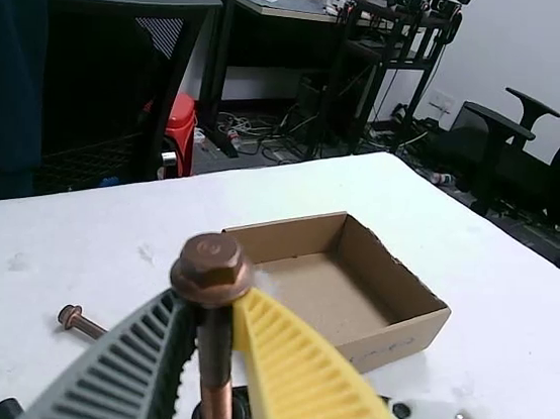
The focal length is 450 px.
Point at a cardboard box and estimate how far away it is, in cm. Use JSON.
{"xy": [332, 272], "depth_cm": 47.3}
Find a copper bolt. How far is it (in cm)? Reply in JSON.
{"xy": [71, 317], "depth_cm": 34.9}
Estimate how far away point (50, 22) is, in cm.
49.4
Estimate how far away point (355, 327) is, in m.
0.414
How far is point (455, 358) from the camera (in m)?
0.410
